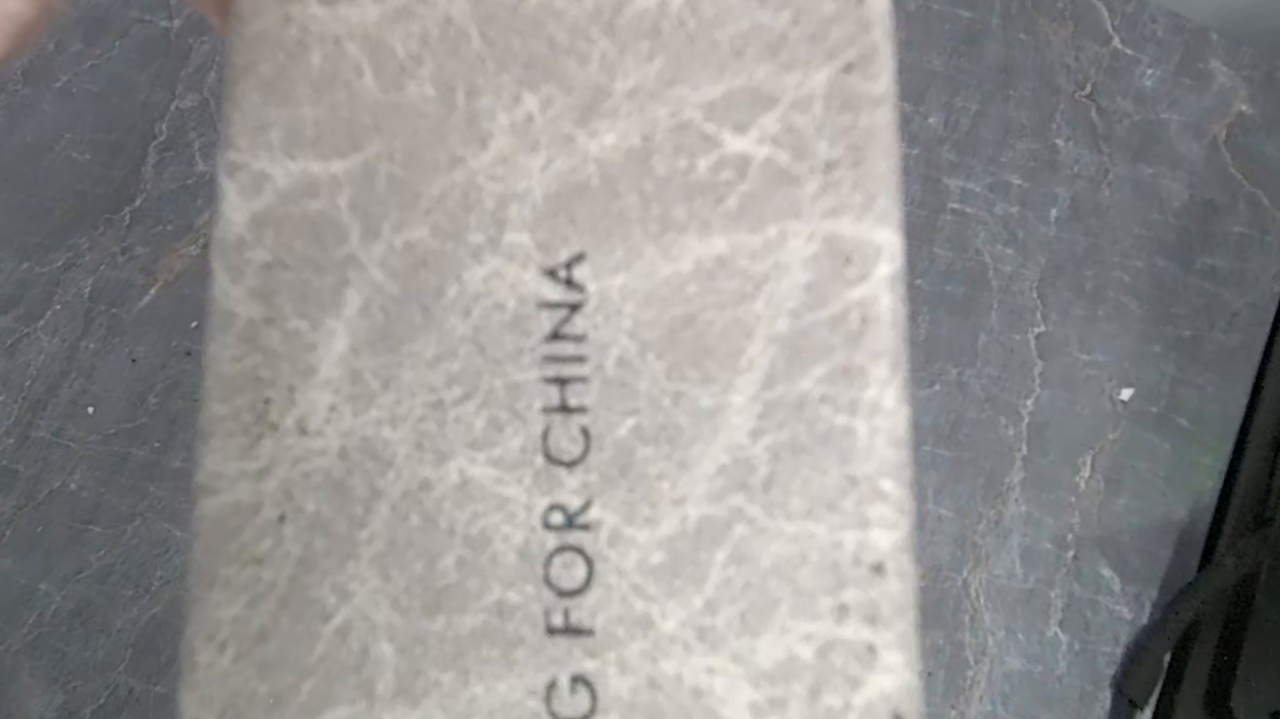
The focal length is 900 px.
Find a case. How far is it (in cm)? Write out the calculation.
Location: (389, 481)
Endpoints: (195, 533), (914, 551)
Size in the image = √((914 − 195)² + (551 − 533)²) = 719 px
Real size ≈ 6.3 cm
Distance from the camera = focal length × real size ÷ size in the image = 900 × 6.3 ÷ 719 = 7.9 cm
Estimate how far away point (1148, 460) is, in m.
0.346
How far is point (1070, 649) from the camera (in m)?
0.310
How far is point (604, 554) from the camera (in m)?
0.078
